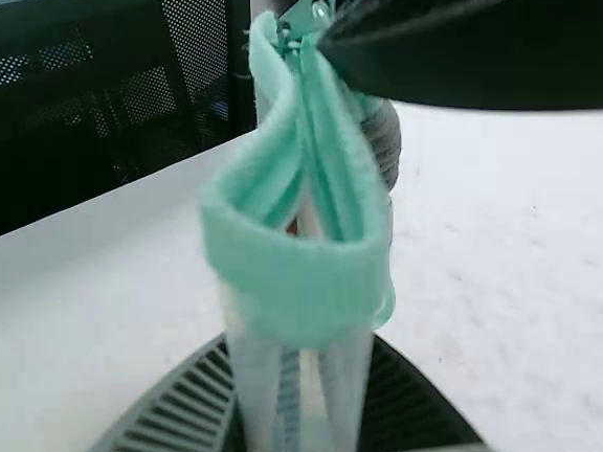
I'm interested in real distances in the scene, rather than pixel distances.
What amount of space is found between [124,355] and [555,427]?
22.3cm

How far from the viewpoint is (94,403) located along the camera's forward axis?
250 mm

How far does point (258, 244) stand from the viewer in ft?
0.377

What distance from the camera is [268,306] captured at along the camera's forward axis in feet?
0.398

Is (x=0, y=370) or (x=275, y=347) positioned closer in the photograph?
(x=275, y=347)

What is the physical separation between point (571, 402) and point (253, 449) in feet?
0.572

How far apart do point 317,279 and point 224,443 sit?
0.157 feet

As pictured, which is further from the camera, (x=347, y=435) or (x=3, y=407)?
(x=3, y=407)

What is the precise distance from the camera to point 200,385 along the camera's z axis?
13.7cm

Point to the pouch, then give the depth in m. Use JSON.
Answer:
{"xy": [295, 274], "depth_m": 0.116}

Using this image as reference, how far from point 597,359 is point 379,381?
6.51 inches

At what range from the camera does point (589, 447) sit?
0.720 feet

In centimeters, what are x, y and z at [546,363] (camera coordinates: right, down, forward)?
(12.6, 7.1, 24.7)

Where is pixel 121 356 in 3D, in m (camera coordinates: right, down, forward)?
(-0.100, 0.072, 0.266)

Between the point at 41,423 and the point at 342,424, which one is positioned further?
the point at 41,423

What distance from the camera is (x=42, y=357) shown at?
0.887ft

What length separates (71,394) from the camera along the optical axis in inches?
9.98

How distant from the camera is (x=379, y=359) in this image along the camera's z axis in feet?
0.501
